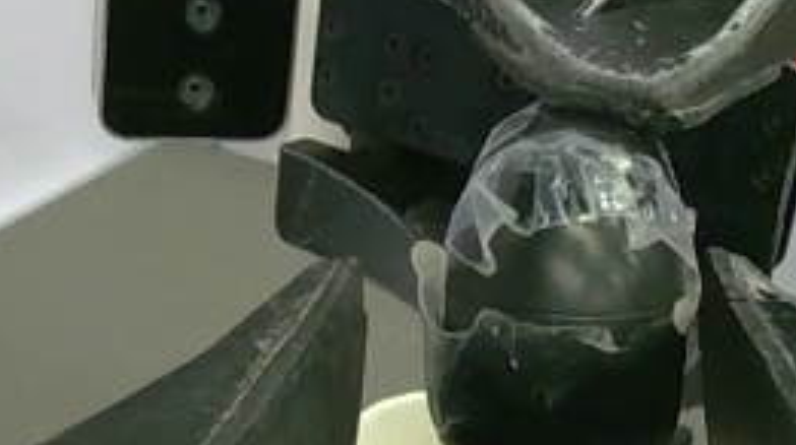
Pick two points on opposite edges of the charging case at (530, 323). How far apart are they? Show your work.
Actual size ≈ 2.6 cm
Edge pixels: (422, 308), (688, 347)
Size in the image = √((688 - 422)² + (347 - 308)²) = 269 px
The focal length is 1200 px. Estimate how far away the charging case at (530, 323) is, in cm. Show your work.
Depth = focal length · actual size / size in the image = 1200 · 2.6 / 269 = 11.6 cm
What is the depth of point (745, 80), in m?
0.162
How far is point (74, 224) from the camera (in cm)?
86.1
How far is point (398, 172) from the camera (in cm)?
23.9
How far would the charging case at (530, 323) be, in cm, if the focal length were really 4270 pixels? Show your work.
Depth = focal length · actual size / size in the image = 4270 · 2.6 / 269 = 41.3 cm
